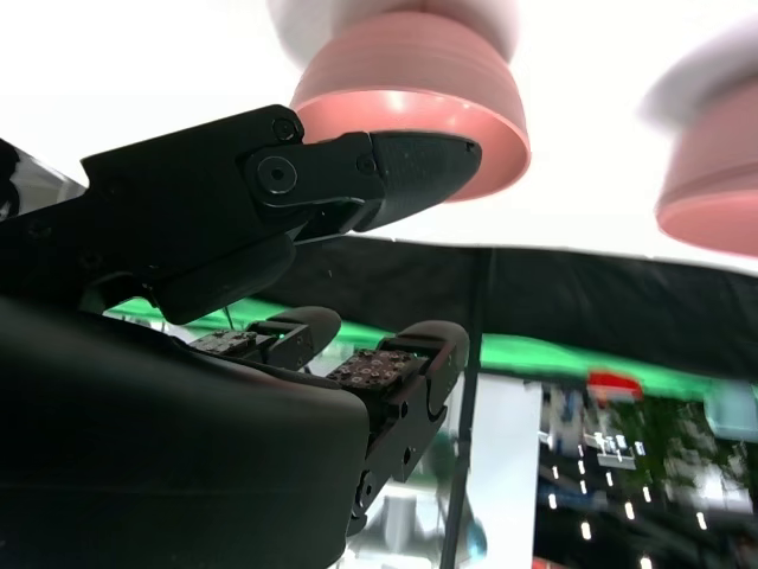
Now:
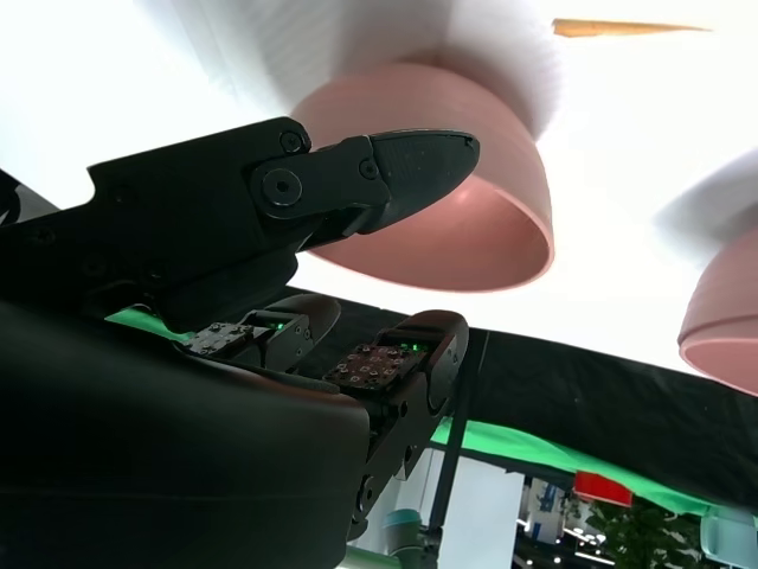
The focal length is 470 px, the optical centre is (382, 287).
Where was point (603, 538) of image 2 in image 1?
[621, 438]
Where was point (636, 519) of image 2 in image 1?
[650, 414]
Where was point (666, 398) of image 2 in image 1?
[665, 291]
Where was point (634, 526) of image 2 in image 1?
[648, 421]
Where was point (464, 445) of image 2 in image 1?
[482, 360]
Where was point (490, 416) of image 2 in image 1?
[503, 329]
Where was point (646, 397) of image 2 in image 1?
[646, 292]
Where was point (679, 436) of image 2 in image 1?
[679, 324]
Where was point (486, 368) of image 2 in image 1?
[494, 286]
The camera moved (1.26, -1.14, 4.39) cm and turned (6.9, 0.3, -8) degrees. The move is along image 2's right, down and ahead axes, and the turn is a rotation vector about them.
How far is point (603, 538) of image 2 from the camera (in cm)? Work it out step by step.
Match in image 1: (621, 438)
Lens distortion: small
Corrected for the turn = (621, 438) rotated by (-6.9, -0.3, 8) degrees = (602, 537)
Parallax in x = 602 − 603 = -1 px, too small to triangulate
Depth ≈ 296.2 cm
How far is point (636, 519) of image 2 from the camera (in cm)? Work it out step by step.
Match in image 1: (650, 414)
Lens distortion: small
Corrected for the turn = (650, 414) rotated by (-6.9, -0.3, 8) degrees = (634, 515)
Parallax in y = 515 − 519 = -4 px, too small to triangulate
Depth ≈ 284.4 cm
